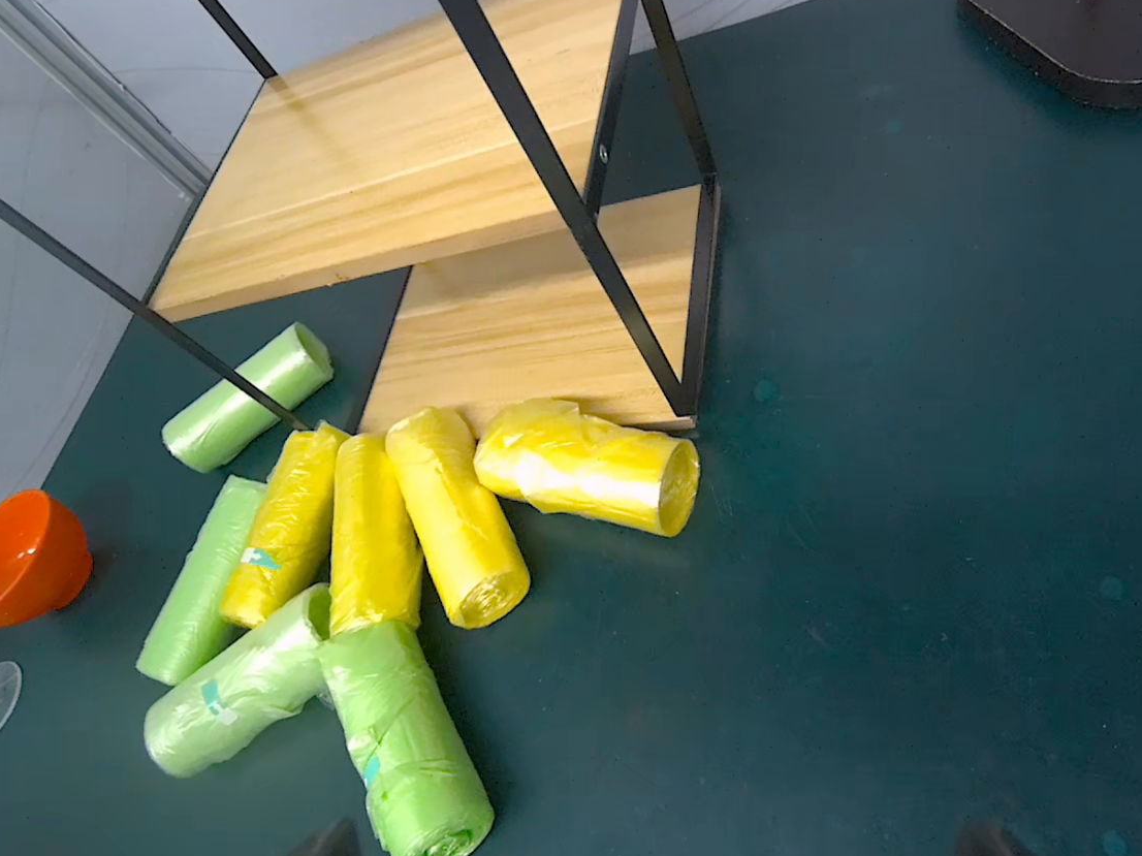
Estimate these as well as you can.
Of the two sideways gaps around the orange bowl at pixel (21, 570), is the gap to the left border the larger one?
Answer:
No.
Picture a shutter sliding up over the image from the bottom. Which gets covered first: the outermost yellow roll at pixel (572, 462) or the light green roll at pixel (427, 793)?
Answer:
The light green roll.
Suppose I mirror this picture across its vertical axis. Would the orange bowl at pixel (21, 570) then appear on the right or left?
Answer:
Right.
